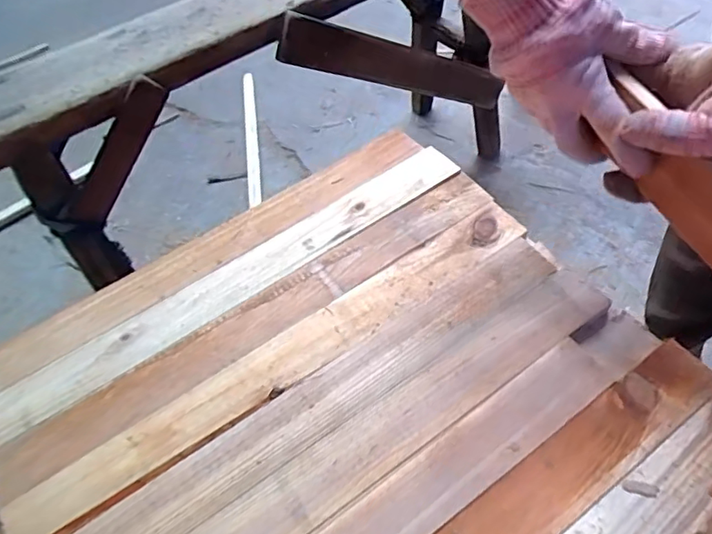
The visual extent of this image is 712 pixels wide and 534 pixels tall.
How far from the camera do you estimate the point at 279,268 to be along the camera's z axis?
1.769ft

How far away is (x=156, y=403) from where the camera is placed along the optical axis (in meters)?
0.469

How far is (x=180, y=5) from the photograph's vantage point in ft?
2.612

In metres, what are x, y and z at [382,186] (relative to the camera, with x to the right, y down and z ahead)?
(0.029, -0.086, 0.588)

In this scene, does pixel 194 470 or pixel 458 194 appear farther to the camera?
pixel 458 194

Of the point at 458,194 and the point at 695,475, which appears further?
the point at 458,194

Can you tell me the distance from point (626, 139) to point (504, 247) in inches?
6.65

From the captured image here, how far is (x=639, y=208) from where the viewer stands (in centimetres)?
101.0

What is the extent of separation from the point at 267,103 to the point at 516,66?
103.3 cm

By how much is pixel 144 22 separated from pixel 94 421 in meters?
0.570

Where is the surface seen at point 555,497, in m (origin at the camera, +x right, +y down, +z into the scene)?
(0.142, 0.164, 0.387)

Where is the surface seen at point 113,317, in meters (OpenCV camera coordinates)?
(-0.228, 0.048, 0.527)

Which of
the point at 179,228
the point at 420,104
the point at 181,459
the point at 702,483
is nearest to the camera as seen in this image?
the point at 702,483

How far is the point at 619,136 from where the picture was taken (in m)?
0.381

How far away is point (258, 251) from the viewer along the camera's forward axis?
557 millimetres

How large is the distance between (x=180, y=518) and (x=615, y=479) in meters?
0.317

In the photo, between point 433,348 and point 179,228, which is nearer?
point 433,348

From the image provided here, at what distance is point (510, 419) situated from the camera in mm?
423

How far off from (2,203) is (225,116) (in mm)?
521

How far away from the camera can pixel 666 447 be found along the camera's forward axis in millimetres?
397

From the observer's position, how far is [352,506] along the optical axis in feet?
1.310

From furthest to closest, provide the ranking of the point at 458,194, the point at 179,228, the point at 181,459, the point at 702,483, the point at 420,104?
1. the point at 420,104
2. the point at 179,228
3. the point at 458,194
4. the point at 181,459
5. the point at 702,483

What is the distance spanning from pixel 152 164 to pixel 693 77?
1.102m
